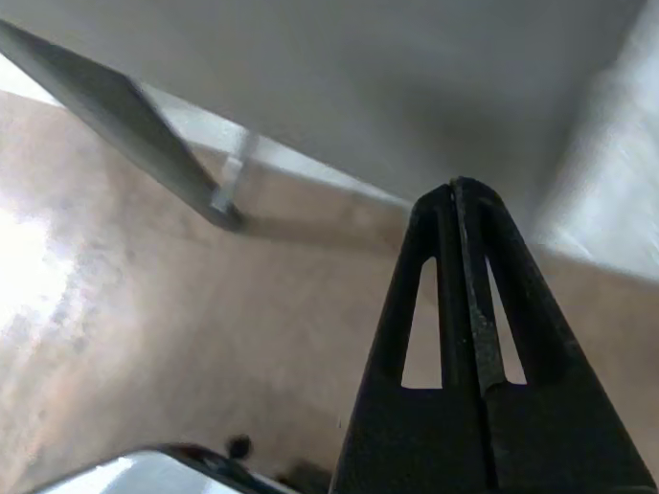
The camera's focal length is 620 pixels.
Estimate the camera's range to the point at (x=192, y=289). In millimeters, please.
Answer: 876 mm
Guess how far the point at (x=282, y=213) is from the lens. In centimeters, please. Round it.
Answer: 87 cm
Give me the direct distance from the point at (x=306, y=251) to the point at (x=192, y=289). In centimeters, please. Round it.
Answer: 17 cm
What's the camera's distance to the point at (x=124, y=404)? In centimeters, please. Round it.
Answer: 86 cm
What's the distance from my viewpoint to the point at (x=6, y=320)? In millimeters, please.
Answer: 931 mm
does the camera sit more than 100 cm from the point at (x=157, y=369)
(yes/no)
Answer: No
